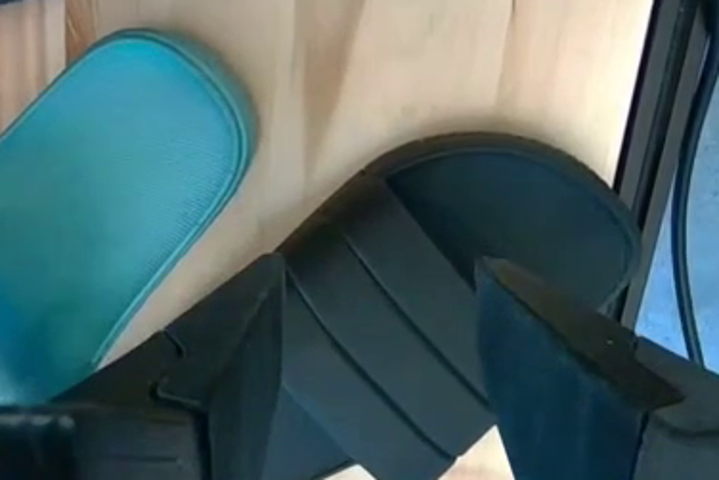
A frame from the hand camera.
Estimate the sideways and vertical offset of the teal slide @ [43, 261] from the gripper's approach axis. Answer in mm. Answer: 131 to the left and 63 down
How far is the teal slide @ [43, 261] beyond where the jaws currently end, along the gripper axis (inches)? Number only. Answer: 5.2
